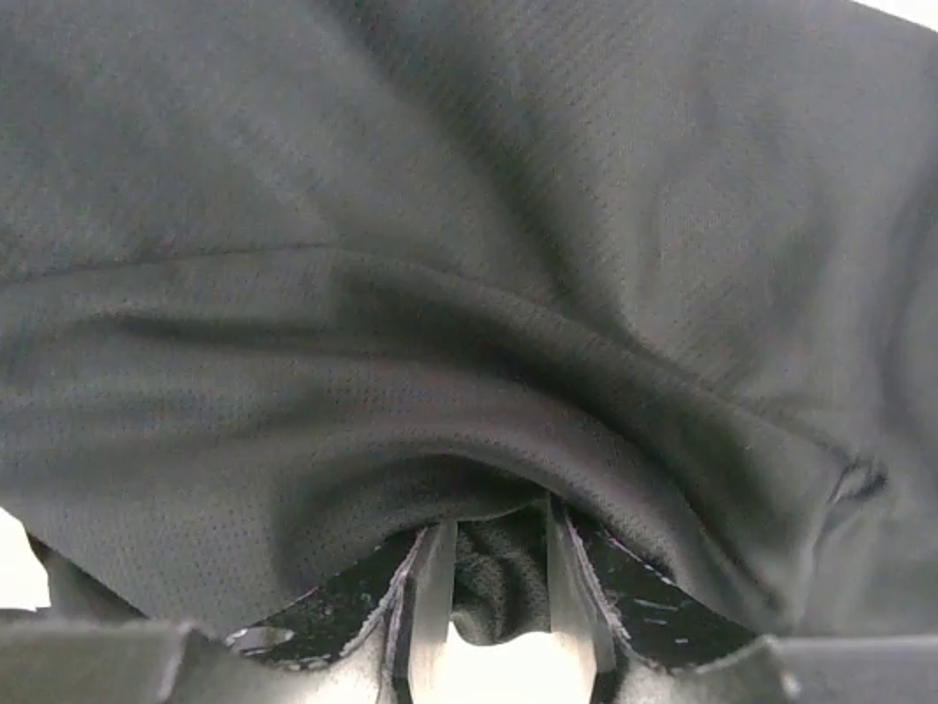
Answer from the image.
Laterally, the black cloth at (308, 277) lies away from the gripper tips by 3 cm left.
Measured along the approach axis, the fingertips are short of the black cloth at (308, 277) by 2 cm.
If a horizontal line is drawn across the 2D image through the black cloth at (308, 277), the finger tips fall below it.
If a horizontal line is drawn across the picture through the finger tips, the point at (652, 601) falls below it.
